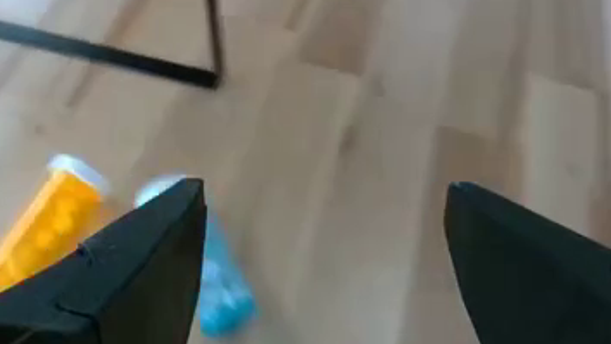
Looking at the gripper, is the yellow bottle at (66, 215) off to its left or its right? Hmm, left.
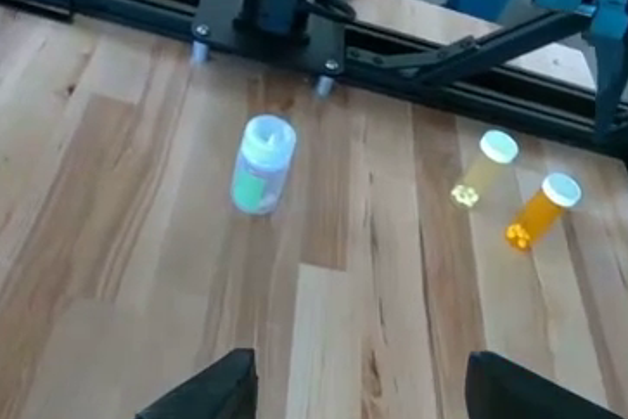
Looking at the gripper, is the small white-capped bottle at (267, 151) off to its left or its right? Hmm, left.
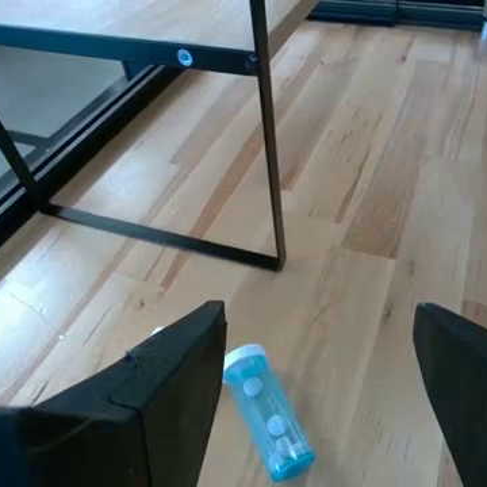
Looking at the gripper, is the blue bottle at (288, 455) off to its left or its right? Hmm, left.
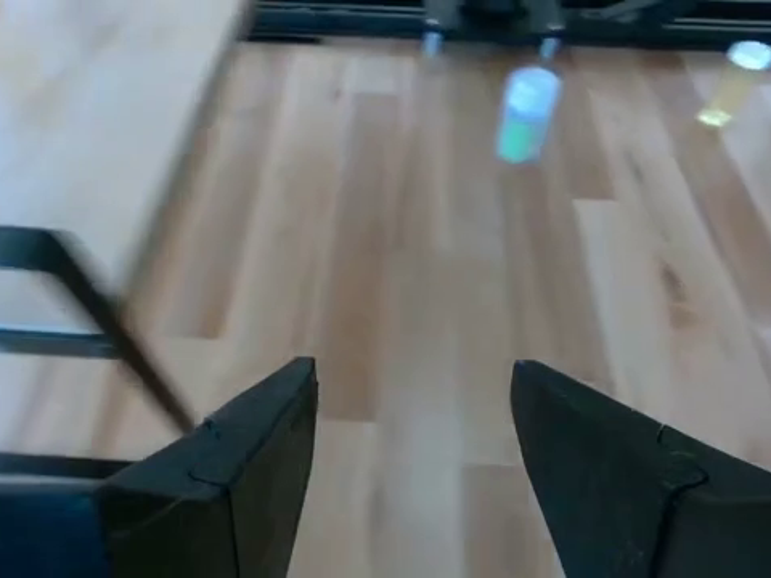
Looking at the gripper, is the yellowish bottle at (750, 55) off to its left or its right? Hmm, right.
